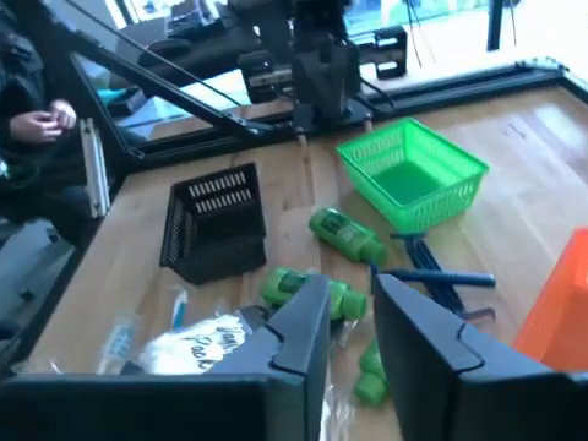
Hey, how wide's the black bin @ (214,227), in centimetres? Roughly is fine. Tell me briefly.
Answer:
The black bin @ (214,227) measures 12 cm across.
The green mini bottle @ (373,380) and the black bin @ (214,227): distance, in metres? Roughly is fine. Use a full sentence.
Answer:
The direct distance between the green mini bottle @ (373,380) and the black bin @ (214,227) works out to 0.30 m.
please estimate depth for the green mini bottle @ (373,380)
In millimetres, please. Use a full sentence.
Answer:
The camera is separated from the green mini bottle @ (373,380) by 295 mm.
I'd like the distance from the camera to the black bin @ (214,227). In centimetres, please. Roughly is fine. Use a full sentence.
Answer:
Measured from the camera, the black bin @ (214,227) is 51 cm away.
